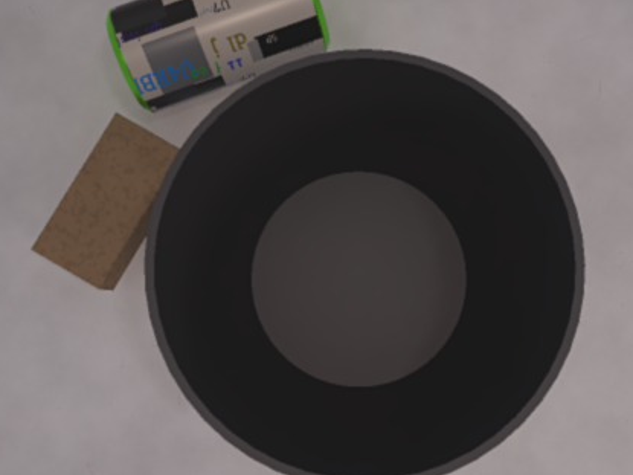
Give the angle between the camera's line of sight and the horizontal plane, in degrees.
84
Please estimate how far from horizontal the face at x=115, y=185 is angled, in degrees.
0
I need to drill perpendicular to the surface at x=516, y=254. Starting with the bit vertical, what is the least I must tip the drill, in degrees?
79
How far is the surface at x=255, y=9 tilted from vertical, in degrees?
74
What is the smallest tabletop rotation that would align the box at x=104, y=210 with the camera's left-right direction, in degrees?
60
